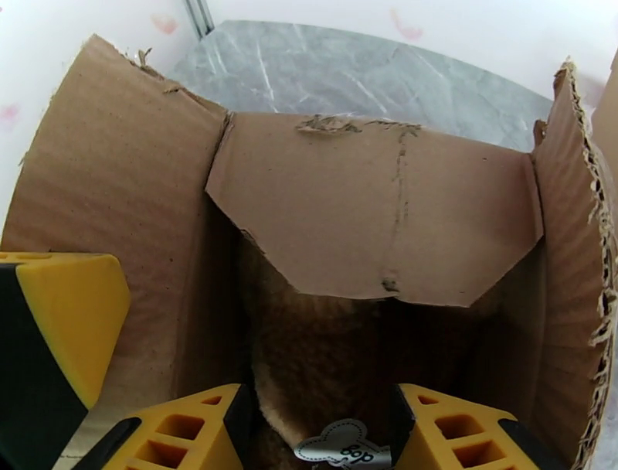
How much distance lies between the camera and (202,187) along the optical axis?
11.4cm

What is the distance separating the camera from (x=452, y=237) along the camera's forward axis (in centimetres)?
10.6

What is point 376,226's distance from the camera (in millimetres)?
107

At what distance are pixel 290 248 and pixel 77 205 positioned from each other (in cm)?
6.8

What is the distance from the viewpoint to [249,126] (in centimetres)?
12.0

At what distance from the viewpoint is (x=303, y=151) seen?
0.12 m

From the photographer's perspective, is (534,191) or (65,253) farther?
(534,191)

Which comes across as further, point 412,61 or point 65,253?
point 412,61

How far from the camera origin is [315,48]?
0.44 meters

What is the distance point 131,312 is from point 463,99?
43.9cm

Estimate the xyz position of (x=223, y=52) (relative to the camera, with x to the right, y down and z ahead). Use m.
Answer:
(-0.158, -0.304, 0.464)

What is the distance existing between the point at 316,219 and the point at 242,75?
411 millimetres

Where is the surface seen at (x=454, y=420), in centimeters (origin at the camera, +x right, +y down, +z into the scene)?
(3.6, 4.8, 6.9)

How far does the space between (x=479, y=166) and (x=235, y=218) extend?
9.6 cm

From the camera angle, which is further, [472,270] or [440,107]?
[440,107]

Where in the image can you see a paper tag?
[339,450]

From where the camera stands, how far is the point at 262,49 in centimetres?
45.4

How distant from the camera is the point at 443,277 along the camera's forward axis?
10.1 cm
